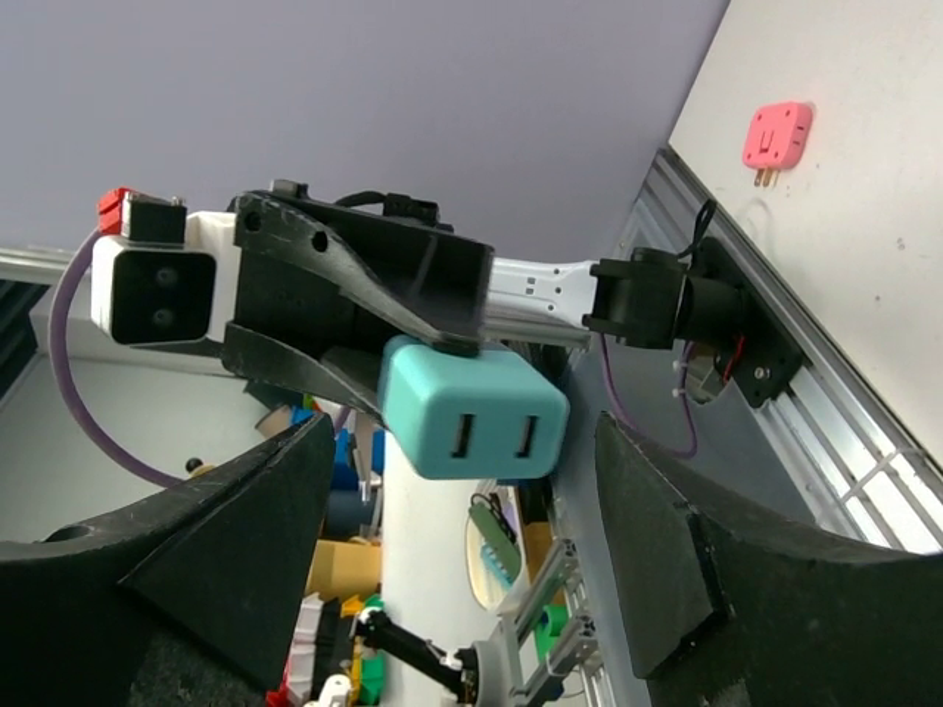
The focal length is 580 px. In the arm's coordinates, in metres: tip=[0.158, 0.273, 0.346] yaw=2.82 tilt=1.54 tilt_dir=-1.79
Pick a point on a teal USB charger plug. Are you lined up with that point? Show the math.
Teal USB charger plug: at (482, 416)
Going straight down, the gripper lands at: (462, 422)
Error right in the image: about 0.009 m
Error up in the image: about -0.003 m
Image right, in the arm's axes = (cos(yaw), sin(yaw)) = (cos(2.82), sin(2.82)) = (-0.949, 0.316)
Image up, in the arm's axes = (-sin(yaw), cos(yaw)) = (-0.316, -0.949)
Move = error right * image right + error up * image up = 0.009 * (-0.949, 0.316) + (-0.003) * (-0.316, -0.949) = (-0.008, 0.006) m
Target = tip + move = (0.158, 0.273) + (-0.008, 0.006) = (0.150, 0.279) m
Distance to move = sqrt((-0.008)^2 + 0.006^2) = 0.010 m
Lined up (within 0.02 m)? 0.010 < 0.02, so yes
